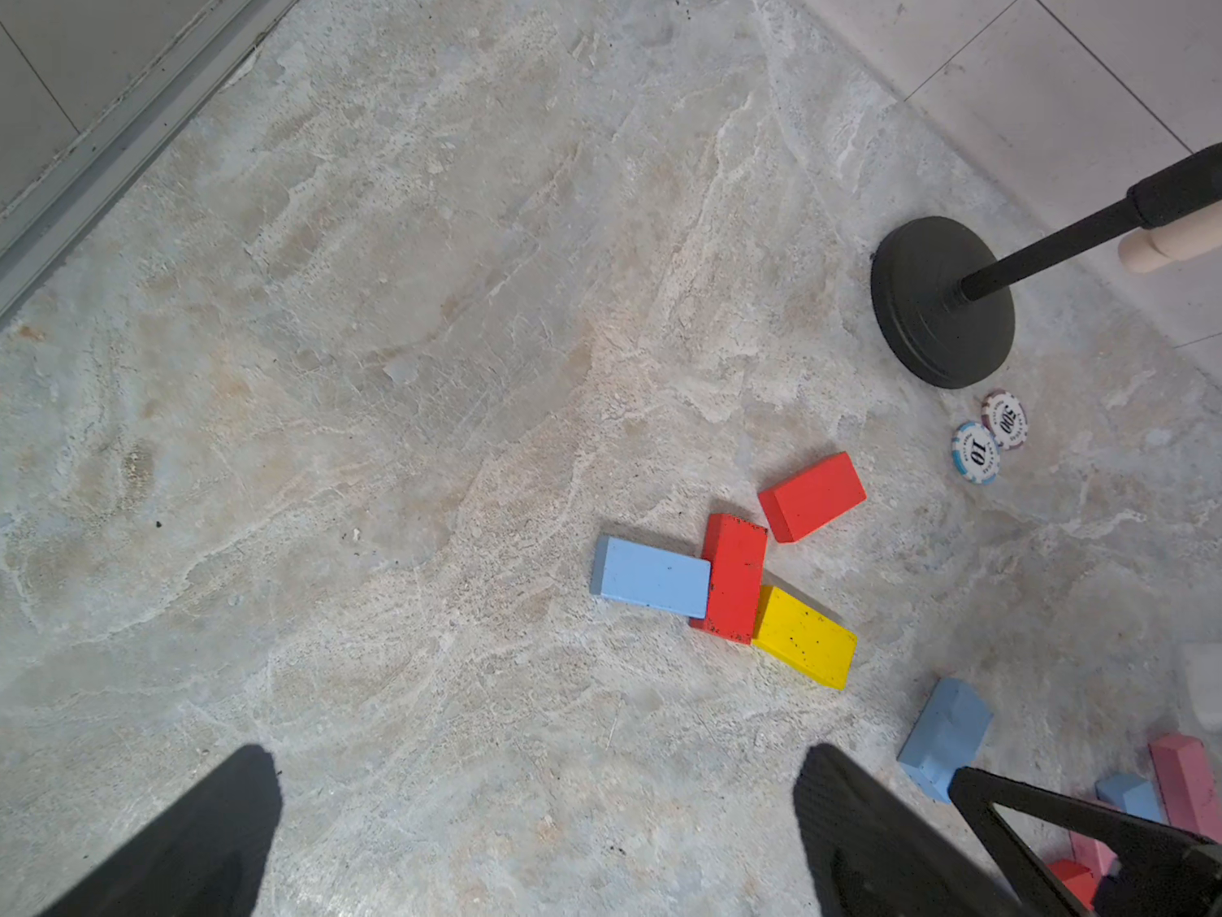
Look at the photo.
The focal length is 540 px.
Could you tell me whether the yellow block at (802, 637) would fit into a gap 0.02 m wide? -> No
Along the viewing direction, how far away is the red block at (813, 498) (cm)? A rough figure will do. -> About 30 cm
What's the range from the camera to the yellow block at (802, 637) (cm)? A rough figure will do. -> About 29 cm
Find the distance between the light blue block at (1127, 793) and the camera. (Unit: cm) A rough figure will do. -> About 34 cm
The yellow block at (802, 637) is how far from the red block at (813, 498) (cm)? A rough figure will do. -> About 7 cm
